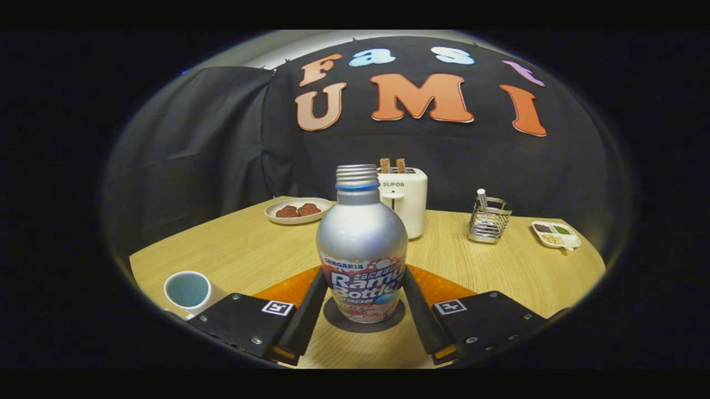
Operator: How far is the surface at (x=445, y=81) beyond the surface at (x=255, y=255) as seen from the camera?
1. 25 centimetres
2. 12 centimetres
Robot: 2
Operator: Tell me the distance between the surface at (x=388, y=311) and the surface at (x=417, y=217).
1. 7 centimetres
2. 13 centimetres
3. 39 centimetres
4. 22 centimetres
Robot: 4
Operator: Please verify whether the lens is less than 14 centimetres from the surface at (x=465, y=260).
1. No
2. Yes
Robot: 1
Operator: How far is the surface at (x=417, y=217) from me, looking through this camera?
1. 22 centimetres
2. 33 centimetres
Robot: 2
